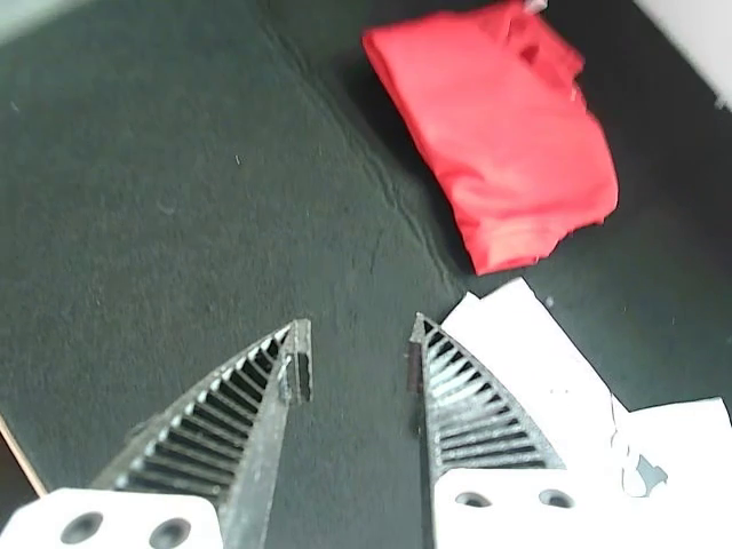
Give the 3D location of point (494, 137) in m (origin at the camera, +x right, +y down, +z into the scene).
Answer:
(0.114, -0.104, 0.418)

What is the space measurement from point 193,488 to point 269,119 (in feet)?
1.42

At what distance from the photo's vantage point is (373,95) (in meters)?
0.47

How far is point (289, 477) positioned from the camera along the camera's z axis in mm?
375

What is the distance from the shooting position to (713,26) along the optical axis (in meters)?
0.44

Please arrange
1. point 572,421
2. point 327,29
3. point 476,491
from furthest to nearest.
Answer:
1. point 327,29
2. point 572,421
3. point 476,491

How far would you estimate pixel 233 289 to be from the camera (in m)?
0.43

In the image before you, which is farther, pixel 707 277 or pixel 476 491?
pixel 707 277

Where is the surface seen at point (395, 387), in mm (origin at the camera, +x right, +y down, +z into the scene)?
(31, 88, 383)

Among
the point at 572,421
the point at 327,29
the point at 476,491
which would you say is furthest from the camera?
the point at 327,29

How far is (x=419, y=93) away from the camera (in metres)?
0.43

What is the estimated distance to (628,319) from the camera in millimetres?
373

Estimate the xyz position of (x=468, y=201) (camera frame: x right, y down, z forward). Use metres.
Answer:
(0.090, -0.051, 0.406)

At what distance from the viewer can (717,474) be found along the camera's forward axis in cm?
32.6

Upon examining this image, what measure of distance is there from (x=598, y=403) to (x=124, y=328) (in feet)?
1.20

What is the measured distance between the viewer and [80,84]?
0.53m

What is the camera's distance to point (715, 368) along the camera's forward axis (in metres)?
0.35

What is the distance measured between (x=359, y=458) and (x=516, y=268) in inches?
7.25

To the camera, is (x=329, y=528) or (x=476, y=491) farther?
(x=329, y=528)

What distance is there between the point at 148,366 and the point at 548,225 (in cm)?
32.9

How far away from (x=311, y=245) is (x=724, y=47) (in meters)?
0.39

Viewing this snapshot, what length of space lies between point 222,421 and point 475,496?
48 millimetres

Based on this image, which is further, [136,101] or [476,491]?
[136,101]
